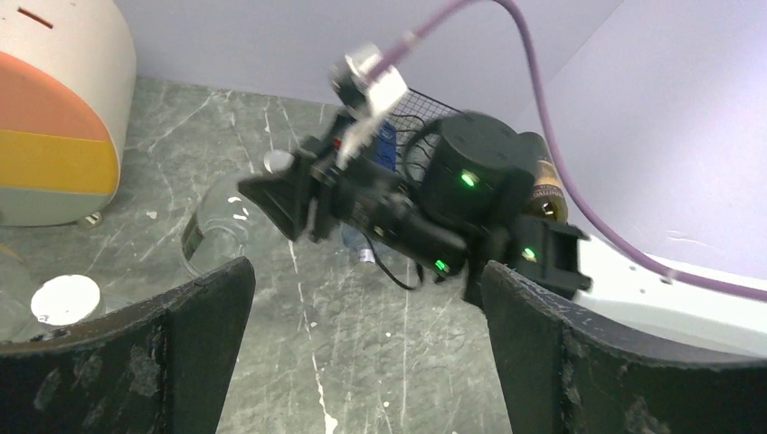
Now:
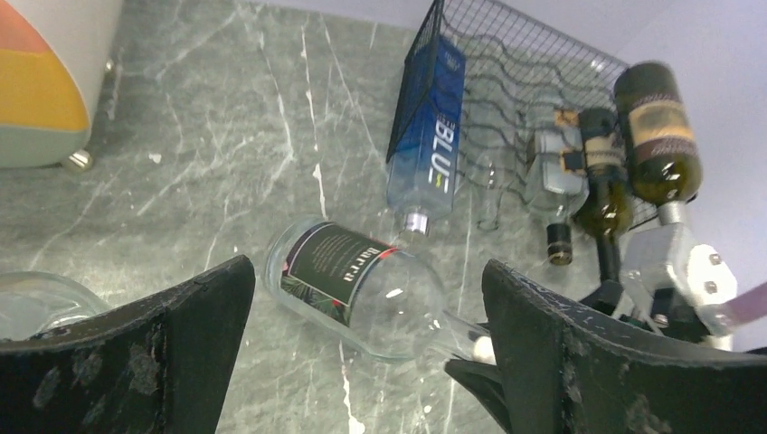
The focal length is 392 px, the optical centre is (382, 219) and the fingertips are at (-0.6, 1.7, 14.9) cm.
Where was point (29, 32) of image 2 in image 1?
[99, 127]
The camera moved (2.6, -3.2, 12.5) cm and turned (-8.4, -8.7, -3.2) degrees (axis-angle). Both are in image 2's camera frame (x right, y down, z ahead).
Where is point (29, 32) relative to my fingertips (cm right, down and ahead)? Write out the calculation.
In image 1: (99, 127)
Lens distortion: small
Without the rotation = (99, 127) rotated by (8.4, 8.7, 3.2) degrees = (177, 62)
Parallax in x = 177 - 29 = 148 px
Pixels from centre = 177 - 382 = -205 px
Depth = (focal length · move right - pixels from centre · move ahead) / parallax = (392 · 2.6 - (-205) · 12.5) / 148 = (1019.2 - (-2562.5)) / 148 = 3581.7 / 148 = 24.2 cm
Right of the camera ≈ -22.1 cm
Down from the camera ≈ -11.7 cm
Offset = (right, down, depth) - fingertips = (-22.1, -11.7, 24.2) - (-0.6, 1.7, 14.9) = (-21.5, -13.4, 9.3) cm
Between the fingers? no
